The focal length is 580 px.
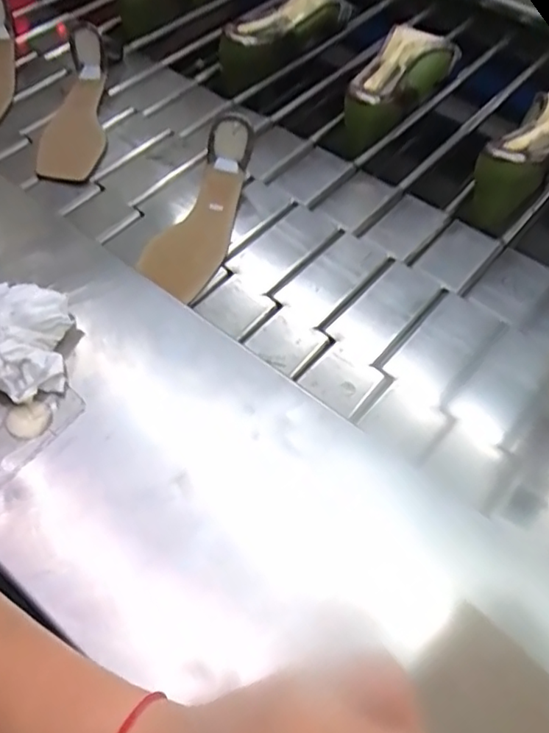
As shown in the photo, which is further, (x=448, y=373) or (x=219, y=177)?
(x=219, y=177)

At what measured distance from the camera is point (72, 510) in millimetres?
412

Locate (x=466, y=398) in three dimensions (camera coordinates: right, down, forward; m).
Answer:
(0.168, 0.028, 0.516)

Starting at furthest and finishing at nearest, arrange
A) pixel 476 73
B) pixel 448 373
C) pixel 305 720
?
pixel 476 73 → pixel 448 373 → pixel 305 720

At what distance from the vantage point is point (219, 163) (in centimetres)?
65.2

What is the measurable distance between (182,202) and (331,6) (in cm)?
39.7

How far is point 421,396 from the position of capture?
0.516m

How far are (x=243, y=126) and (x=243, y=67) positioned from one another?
22.7 cm

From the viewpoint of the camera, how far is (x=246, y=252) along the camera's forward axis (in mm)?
618

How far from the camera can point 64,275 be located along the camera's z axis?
0.541 meters

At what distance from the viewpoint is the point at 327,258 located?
623mm

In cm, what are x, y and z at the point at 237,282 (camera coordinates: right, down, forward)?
(-3.8, -8.5, 58.7)

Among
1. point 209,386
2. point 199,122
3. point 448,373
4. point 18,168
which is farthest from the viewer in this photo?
point 199,122

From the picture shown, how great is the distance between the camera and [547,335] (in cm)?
55.9

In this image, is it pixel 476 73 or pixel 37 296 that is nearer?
pixel 37 296

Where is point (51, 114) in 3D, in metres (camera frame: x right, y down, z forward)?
(-0.294, -0.331, 0.759)

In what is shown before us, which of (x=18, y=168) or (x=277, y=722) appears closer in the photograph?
(x=277, y=722)

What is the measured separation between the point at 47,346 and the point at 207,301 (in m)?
0.166

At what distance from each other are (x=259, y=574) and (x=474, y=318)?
0.333 metres

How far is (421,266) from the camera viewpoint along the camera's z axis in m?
0.619

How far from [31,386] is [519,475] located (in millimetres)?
400

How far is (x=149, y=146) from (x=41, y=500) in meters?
0.478

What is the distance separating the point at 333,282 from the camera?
1.971 feet
